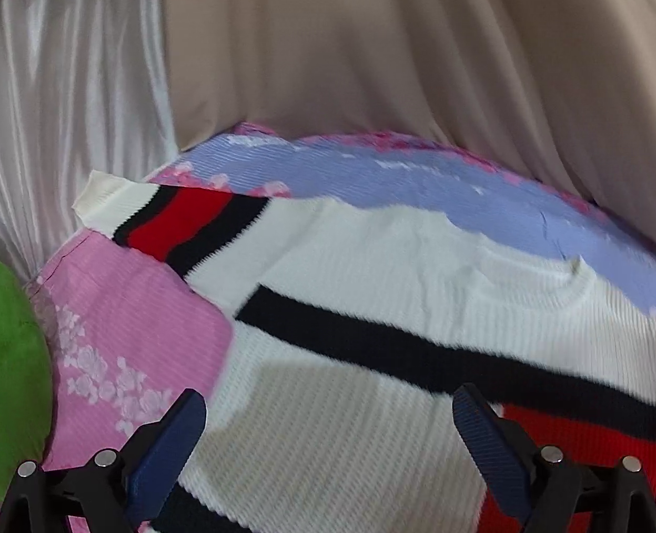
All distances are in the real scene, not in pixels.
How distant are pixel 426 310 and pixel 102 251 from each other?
413mm

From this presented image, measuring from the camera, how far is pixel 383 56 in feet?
1.433

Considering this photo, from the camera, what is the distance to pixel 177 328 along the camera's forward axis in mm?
284

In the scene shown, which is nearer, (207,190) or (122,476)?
(122,476)

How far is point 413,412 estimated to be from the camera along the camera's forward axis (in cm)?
21.7

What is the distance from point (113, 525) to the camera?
0.038 metres

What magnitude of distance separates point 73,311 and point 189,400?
0.331 metres

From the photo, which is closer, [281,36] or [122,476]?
[122,476]

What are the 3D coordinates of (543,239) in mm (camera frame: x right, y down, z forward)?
(282, -43, 358)

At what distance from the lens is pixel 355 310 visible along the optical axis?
280mm

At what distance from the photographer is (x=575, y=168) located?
16.00 inches

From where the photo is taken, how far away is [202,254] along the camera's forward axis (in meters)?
0.335

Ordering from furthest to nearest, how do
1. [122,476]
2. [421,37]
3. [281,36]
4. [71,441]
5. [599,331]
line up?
[281,36]
[421,37]
[599,331]
[71,441]
[122,476]

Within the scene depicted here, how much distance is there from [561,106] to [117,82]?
0.671 metres

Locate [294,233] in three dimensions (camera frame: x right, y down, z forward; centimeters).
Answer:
(-3.6, -3.5, 34.6)

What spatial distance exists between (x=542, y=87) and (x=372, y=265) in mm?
374

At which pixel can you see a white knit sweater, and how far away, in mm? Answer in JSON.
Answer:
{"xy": [381, 281], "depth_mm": 302}

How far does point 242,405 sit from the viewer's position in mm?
224
